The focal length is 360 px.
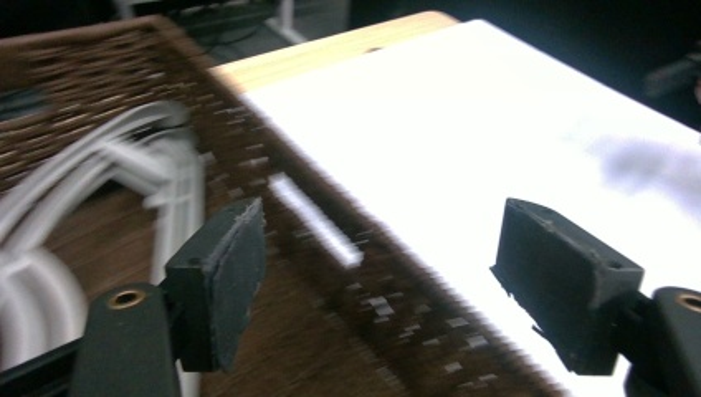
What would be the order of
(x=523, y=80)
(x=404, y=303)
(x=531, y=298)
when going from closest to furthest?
(x=531, y=298), (x=404, y=303), (x=523, y=80)

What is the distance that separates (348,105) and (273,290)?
257 mm

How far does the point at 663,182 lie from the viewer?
432mm

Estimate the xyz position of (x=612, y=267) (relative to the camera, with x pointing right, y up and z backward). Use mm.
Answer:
(48, -13, -66)

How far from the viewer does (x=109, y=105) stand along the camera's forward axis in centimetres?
27.2

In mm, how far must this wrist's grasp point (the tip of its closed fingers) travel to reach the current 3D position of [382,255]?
64

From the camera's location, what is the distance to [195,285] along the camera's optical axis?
6.5 cm

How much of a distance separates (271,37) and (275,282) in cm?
188.4

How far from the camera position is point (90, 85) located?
0.835 ft

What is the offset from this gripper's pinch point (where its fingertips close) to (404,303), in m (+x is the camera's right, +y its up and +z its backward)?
(0.017, -0.045, -0.066)

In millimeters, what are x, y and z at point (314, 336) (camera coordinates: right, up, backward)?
(-24, -94, -244)

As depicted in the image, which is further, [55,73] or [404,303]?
[55,73]

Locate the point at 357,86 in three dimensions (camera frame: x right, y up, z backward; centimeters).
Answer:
(0.9, 14.6, -46.6)

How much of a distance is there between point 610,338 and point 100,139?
324 mm

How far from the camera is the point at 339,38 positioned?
1.919ft

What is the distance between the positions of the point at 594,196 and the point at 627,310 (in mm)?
400

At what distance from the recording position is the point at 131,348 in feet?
0.17

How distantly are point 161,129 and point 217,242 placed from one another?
0.28 metres

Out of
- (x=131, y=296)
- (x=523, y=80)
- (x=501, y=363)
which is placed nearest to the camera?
(x=131, y=296)

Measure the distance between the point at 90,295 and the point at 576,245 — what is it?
282 millimetres

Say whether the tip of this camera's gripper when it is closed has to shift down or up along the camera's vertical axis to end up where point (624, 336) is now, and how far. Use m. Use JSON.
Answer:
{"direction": "down", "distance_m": 0.018}

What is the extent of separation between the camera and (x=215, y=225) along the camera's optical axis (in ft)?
0.26

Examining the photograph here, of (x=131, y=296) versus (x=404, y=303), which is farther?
(x=404, y=303)

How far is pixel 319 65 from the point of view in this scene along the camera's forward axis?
0.52m

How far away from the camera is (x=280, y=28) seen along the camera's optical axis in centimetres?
192.4

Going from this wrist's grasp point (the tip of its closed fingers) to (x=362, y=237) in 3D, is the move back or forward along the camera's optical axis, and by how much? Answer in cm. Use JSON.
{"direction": "forward", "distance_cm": 6.7}

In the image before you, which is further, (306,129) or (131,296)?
(306,129)
